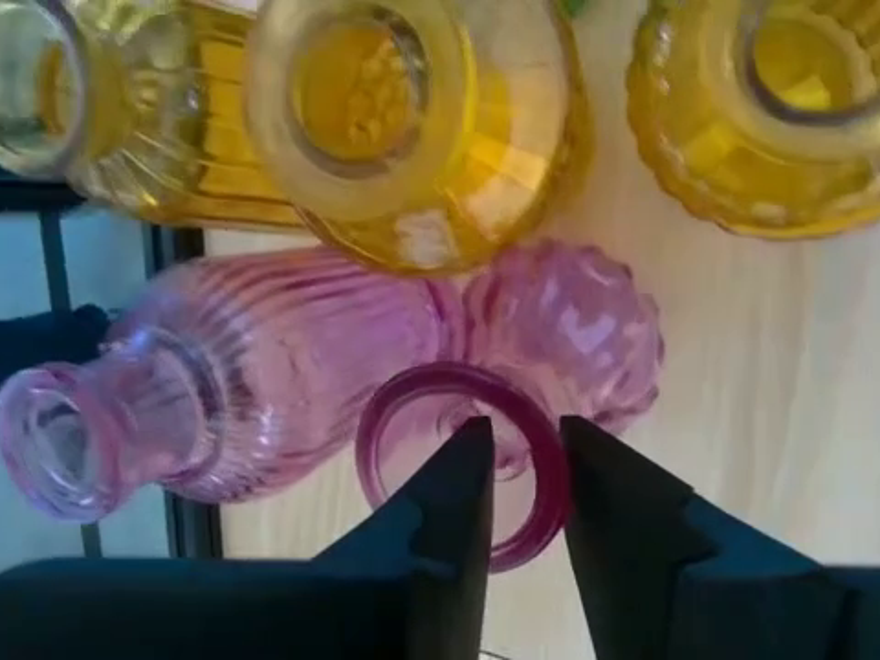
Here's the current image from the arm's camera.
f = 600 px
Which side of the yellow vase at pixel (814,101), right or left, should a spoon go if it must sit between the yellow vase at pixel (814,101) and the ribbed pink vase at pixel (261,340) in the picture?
left

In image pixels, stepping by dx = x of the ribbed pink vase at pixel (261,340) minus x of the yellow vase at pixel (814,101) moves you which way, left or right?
left

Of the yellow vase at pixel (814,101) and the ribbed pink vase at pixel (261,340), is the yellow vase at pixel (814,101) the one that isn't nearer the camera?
no

